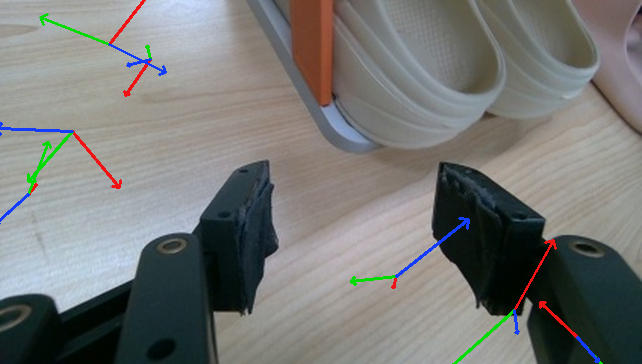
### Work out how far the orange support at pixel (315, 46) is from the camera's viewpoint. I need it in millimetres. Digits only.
176

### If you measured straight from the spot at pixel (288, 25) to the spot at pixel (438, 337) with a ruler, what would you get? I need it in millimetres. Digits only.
203

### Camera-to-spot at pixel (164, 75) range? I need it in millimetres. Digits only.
180

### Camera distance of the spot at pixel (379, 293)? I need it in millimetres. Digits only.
172

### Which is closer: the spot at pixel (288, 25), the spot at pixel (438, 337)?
spot at pixel (438, 337)

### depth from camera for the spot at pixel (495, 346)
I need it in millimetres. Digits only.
182

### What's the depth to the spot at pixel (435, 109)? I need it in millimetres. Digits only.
162

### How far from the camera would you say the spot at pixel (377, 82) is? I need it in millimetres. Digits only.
166

